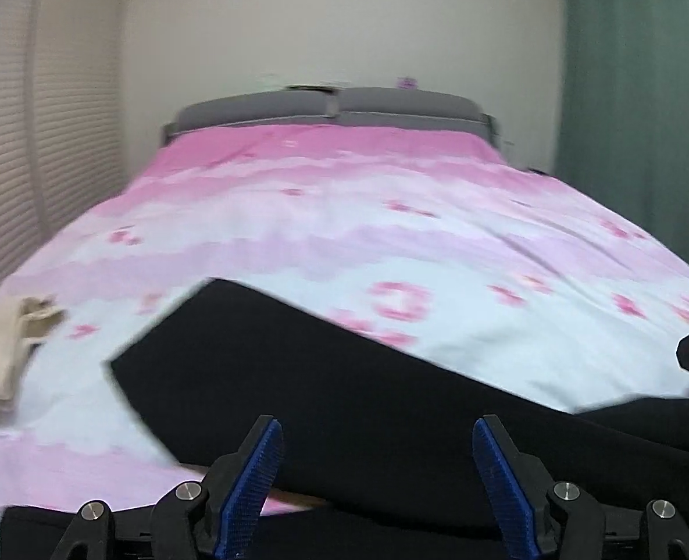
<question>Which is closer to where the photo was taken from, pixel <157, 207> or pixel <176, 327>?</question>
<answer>Pixel <176, 327>.</answer>
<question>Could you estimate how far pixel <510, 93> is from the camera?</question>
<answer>2036 mm.</answer>
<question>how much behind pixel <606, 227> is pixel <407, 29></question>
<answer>1182 mm.</answer>
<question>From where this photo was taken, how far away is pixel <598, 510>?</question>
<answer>52 mm.</answer>
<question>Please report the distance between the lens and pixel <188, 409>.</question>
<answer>295 mm.</answer>
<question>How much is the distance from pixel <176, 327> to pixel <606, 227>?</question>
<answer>889 mm.</answer>
